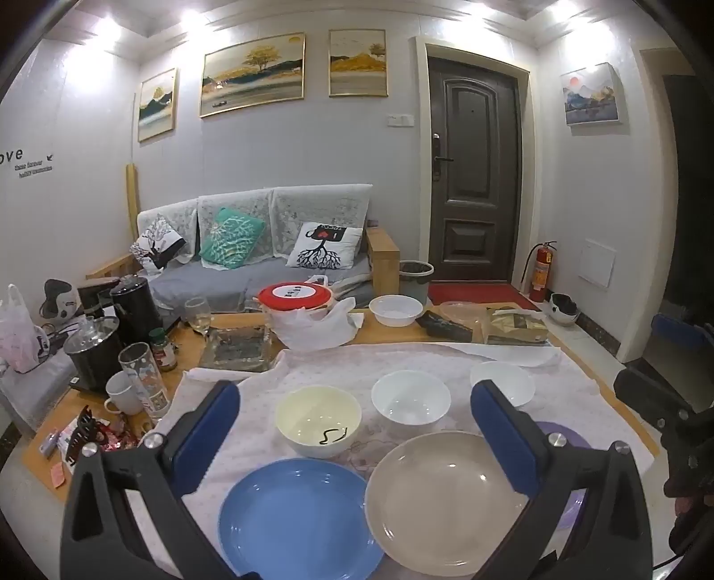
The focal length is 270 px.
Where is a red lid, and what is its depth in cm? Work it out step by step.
Location: (286, 295)
Endpoints: (257, 296), (331, 296)
Size in the image = 331 - 257 = 74 px
Actual size ≈ 16.8 cm
Distance from the camera = focal length × actual size / size in the image = 270 × 16.8 / 74 = 61.3 cm
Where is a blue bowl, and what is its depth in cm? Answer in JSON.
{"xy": [291, 520], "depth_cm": 24.3}
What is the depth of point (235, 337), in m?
0.597
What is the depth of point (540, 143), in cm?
156.1
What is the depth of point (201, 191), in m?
1.652
